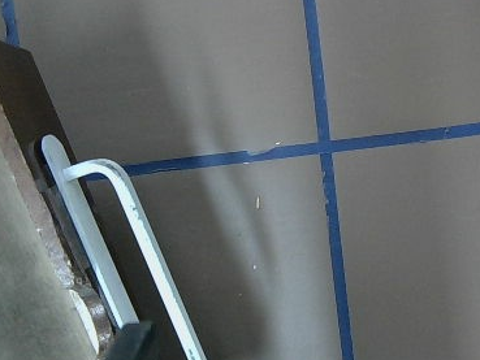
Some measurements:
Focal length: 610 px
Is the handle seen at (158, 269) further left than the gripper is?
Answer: yes
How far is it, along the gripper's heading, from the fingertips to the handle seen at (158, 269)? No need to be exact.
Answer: around 18 cm
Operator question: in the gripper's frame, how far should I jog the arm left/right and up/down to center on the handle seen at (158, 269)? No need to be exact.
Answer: left: 9 cm, then down: 5 cm
